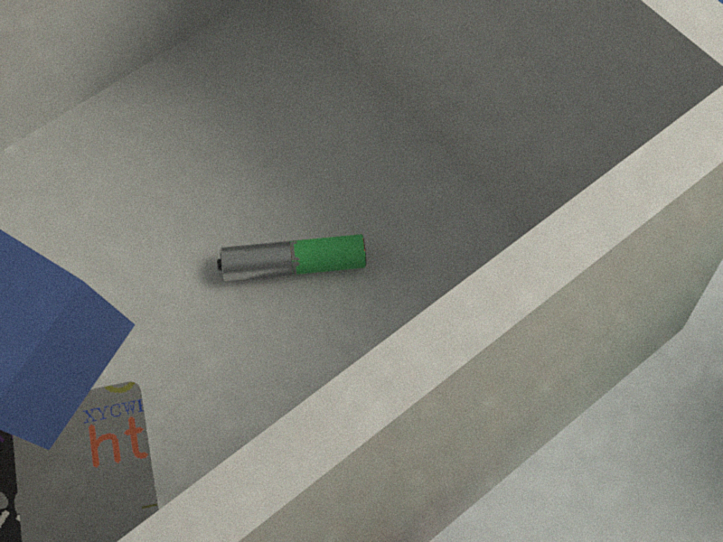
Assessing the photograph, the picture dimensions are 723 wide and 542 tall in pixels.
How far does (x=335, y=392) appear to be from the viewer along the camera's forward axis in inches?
8.47

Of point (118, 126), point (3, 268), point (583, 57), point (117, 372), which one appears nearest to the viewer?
point (3, 268)

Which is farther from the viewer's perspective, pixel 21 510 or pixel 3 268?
pixel 21 510

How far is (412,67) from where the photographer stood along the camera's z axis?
1.212 feet

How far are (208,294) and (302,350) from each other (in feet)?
0.12

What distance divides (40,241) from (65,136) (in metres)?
0.04

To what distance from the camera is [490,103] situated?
0.34 meters

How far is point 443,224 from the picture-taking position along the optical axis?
0.37 meters

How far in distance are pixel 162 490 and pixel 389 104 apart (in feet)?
0.49

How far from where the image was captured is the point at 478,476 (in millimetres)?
305

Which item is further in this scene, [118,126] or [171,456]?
[118,126]

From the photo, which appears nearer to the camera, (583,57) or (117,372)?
(583,57)

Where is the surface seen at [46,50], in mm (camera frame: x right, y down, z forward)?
(-98, -69, 363)

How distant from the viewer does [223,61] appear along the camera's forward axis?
401 millimetres

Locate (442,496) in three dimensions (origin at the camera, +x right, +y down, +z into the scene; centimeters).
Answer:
(2.0, 5.6, 29.1)

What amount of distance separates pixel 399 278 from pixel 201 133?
8.5cm

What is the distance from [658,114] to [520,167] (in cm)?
7.4

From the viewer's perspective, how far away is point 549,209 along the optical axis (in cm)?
35.1

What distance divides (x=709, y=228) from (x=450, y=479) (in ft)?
0.29

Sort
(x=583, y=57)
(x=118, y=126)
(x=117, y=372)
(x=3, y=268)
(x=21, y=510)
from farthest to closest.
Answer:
(x=118, y=126) → (x=117, y=372) → (x=21, y=510) → (x=583, y=57) → (x=3, y=268)

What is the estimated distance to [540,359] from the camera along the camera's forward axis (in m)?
0.26

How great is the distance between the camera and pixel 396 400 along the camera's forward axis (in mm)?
215

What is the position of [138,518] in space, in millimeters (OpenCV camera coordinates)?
(-62, 68, 322)
